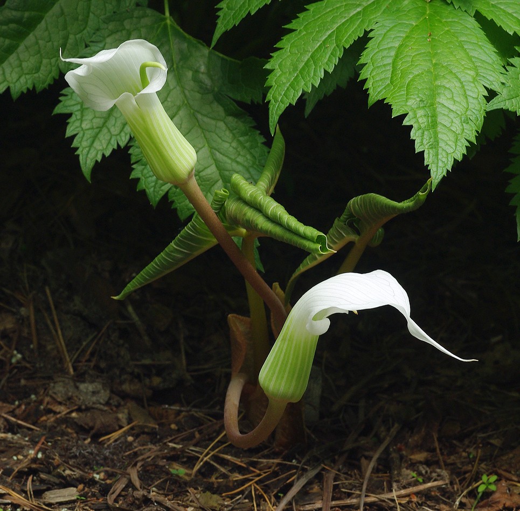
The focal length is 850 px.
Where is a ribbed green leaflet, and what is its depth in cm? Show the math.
Location: (360, 225)
Endpoints: (285, 290), (430, 179)
Span in pixels = sqrt((430 - 285)**2 + (290 - 179)**2) = 183 px
Physical span ~ 11.5 cm
Depth = focal length * physical span / span in pixels = 850 * 11.5 / 183 = 53.4 cm
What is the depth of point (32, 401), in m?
0.659
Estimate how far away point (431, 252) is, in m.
0.772
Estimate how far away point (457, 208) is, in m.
0.801
